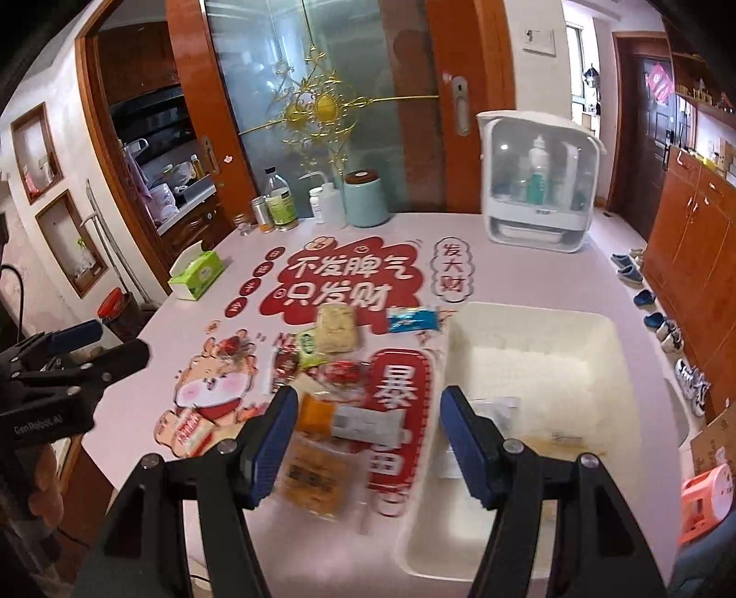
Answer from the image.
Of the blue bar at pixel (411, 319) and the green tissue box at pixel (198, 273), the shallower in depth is the blue bar.
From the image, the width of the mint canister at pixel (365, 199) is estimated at 103 millimeters.
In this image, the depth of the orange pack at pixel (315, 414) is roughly 320 millimeters.
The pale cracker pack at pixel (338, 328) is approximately 65 millimeters in width.
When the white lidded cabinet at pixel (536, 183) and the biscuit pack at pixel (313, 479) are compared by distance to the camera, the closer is the biscuit pack.
